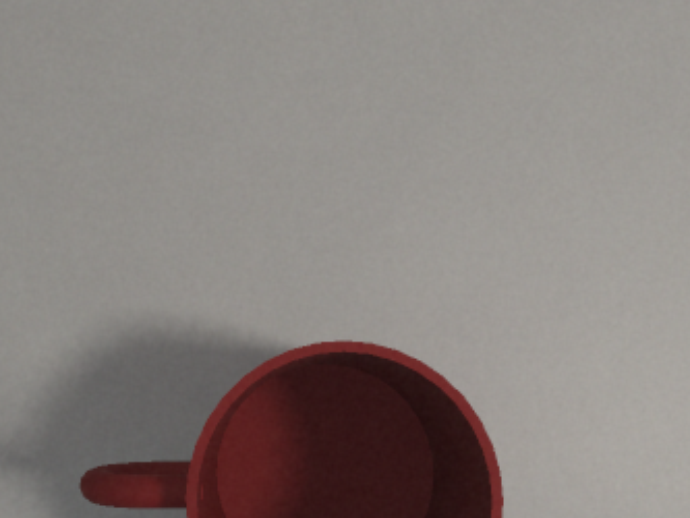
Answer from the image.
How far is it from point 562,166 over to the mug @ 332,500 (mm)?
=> 154
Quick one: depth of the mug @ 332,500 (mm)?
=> 351
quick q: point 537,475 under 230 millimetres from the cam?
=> no
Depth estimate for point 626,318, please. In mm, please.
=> 373
